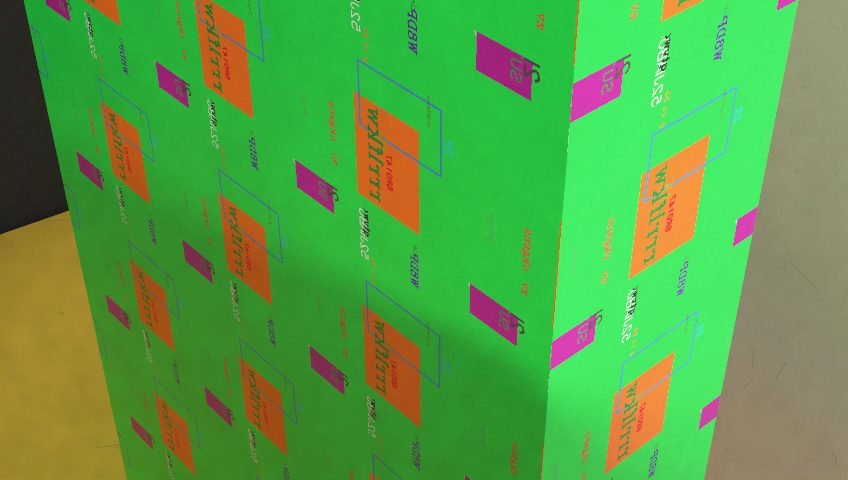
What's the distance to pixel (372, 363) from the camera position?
It's 27.9 cm away.
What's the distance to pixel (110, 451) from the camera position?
It's 49.3 cm away.
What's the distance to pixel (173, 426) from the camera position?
It's 39.6 cm away.
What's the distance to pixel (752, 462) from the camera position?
It's 63.3 cm away.
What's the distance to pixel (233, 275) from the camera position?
It's 31.4 cm away.
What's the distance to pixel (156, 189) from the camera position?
It's 32.8 cm away.
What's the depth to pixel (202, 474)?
Roughly 39.4 cm from the viewpoint.
